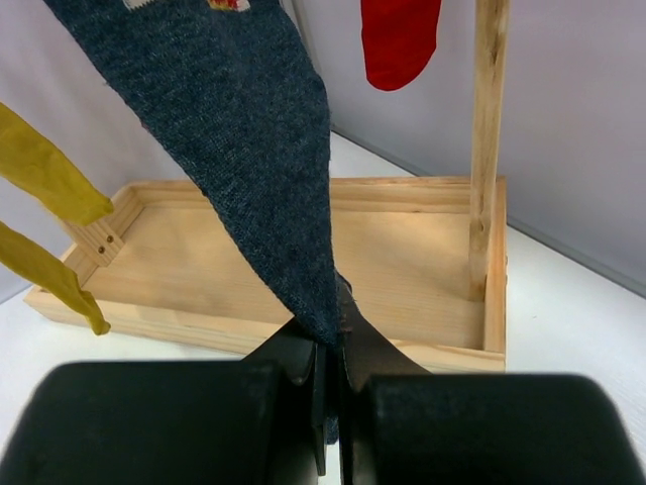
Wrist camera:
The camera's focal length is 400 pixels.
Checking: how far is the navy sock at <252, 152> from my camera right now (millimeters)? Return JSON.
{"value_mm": 82}
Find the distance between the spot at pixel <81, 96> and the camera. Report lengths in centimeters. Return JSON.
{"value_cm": 55.2}
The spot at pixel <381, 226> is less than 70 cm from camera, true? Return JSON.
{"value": true}
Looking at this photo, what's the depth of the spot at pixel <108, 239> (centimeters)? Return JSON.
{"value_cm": 58.6}
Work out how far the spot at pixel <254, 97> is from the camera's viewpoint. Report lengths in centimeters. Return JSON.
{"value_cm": 8.5}
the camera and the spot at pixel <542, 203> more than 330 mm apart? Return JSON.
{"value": true}
